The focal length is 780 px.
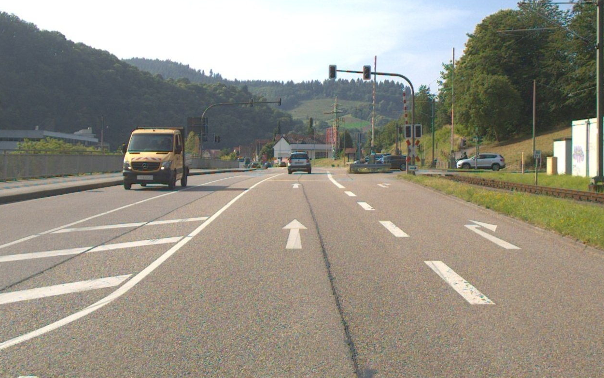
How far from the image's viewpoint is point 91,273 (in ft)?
30.5

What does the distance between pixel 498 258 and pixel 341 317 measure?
4375 mm

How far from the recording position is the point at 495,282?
29.2ft

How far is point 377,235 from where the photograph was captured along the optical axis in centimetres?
1352

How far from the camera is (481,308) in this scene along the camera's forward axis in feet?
24.5

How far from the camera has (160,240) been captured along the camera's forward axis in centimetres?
1261

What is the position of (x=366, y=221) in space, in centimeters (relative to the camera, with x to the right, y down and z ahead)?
(132, 63, 1596)

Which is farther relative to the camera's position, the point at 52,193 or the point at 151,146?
the point at 151,146

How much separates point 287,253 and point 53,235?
4482mm

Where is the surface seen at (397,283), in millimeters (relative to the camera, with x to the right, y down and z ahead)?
(1076, 1022, 8888)

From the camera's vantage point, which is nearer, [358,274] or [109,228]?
[358,274]

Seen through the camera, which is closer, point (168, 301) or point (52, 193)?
point (168, 301)

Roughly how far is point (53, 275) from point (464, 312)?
15.7 feet

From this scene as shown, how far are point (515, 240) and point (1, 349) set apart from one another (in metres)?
8.93

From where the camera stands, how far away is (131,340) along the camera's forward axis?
20.2 feet

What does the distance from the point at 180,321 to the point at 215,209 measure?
40.4ft

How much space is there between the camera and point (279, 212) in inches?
730

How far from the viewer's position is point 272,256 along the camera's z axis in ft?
35.9

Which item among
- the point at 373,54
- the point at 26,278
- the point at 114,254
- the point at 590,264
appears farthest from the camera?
the point at 373,54

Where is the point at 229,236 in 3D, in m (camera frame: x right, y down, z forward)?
(-1.22, 0.77, 13.22)

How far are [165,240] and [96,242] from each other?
43.1 inches

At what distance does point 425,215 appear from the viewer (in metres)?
17.5

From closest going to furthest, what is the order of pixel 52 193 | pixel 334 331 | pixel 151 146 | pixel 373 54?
pixel 334 331, pixel 52 193, pixel 151 146, pixel 373 54
